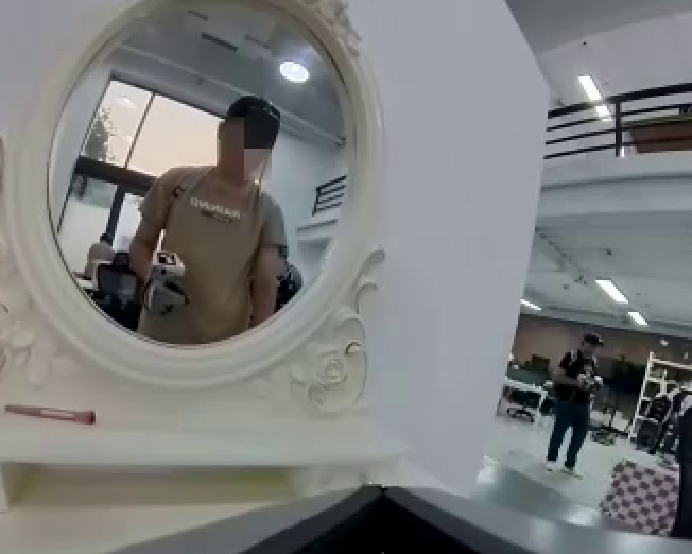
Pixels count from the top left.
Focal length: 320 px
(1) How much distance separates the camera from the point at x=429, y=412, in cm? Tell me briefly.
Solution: Around 71.2 centimeters.
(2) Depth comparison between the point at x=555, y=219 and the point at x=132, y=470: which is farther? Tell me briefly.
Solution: Farther: the point at x=555, y=219
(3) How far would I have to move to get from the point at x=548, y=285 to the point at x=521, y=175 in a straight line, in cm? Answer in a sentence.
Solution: It's about 446.9 centimeters.
